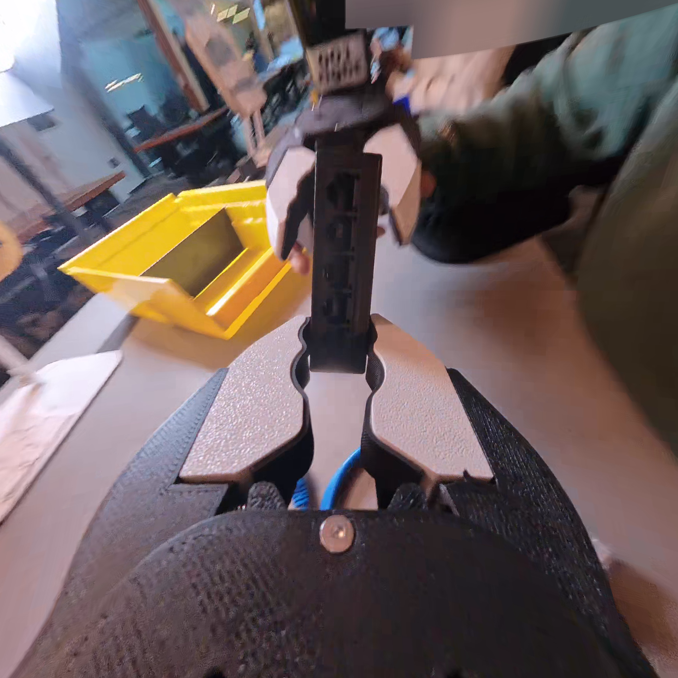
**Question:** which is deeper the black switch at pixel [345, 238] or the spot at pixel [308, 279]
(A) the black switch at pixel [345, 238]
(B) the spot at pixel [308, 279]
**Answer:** B

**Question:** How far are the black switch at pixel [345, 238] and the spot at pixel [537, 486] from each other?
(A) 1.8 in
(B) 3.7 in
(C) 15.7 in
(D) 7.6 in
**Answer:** B

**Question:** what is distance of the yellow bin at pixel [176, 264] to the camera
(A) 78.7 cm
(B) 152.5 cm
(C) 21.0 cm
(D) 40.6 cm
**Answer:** D

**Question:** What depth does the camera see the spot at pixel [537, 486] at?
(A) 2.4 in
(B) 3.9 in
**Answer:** A

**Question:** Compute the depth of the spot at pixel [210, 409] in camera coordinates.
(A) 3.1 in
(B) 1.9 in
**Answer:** A

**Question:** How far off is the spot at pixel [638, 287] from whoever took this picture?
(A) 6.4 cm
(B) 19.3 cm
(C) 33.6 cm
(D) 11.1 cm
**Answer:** B

